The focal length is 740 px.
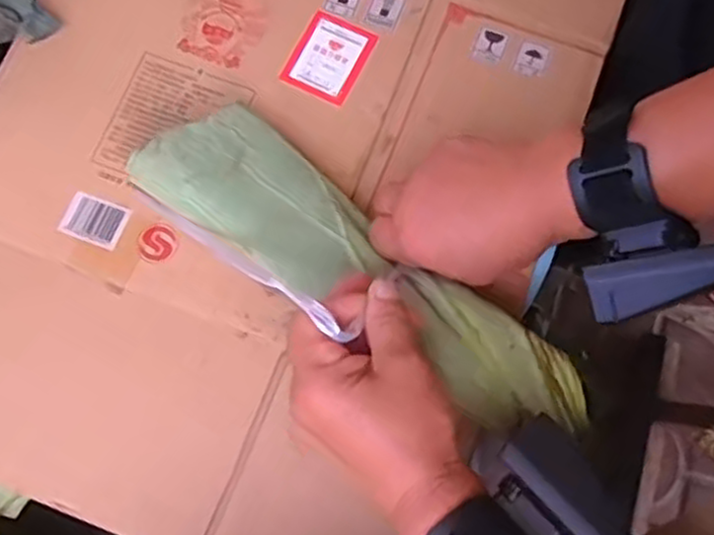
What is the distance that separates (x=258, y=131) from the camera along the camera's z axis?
18.43 inches

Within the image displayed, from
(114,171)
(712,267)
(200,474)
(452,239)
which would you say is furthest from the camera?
(114,171)

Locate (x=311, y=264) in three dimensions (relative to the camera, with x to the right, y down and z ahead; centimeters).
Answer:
(-2.6, -0.2, 42.7)

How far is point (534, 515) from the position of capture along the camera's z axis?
31.9cm

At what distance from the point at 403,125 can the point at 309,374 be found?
0.227 meters

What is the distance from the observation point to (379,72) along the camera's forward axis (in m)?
0.517

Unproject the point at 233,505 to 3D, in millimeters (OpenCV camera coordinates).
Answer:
(-73, 141, 439)

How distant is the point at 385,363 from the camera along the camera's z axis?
0.342 m

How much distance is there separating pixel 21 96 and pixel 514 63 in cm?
34.1

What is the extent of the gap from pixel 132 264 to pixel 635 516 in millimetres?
492

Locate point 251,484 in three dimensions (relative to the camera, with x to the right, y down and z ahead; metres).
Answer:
(-0.063, 0.130, 0.444)

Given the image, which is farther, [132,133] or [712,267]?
[132,133]

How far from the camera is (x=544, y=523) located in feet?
1.042

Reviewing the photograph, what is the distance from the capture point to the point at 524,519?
32.0cm

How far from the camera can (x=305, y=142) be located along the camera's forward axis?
50.5 cm

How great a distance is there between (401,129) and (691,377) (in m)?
0.424

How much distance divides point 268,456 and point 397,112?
0.799 feet

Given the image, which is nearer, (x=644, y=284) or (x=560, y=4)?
(x=644, y=284)

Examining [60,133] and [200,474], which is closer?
[200,474]

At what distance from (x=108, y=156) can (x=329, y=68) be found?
0.533 ft

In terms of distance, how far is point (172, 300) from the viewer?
474 mm

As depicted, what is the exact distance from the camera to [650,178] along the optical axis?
1.065 feet

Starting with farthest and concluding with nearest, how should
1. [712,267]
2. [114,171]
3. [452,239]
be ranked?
[114,171] > [452,239] > [712,267]
